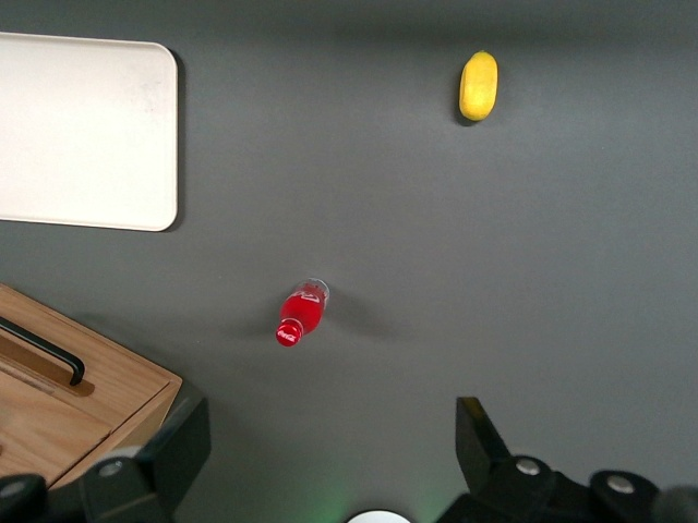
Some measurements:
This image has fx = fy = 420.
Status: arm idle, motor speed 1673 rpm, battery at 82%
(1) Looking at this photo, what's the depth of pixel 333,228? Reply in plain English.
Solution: Looks like 25.3 inches.
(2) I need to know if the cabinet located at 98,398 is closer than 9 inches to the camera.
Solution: nope
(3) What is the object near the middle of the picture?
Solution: A small red bottle
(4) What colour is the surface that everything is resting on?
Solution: The surface is grey.
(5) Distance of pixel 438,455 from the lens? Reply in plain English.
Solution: It's roughly 27.6 inches from the lens.
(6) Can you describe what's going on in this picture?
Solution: A grey surface is seen from above, with a pale tray-like board, a small yellow object, a red bottle and a wooden unit with a black handle spread around it. Black gripper parts reach in from the bottom edge. Nothing is being held at the moment.
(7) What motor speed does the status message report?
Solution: 1673 rpm
